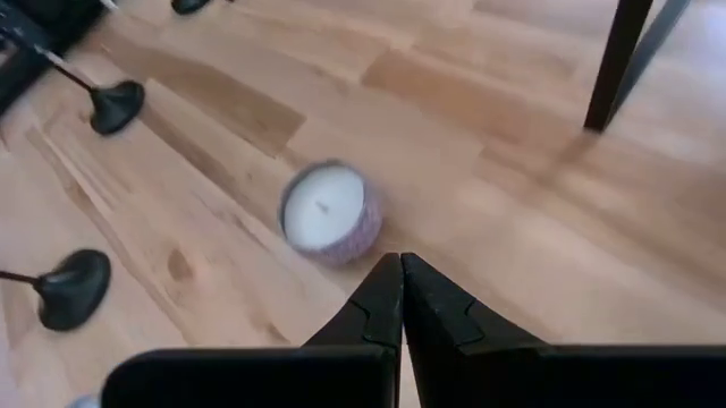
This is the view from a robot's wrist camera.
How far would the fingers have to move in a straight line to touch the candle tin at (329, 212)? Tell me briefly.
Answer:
108 mm.
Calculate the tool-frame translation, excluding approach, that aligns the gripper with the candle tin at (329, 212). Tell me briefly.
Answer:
It's 34 mm to the left and 23 mm down.
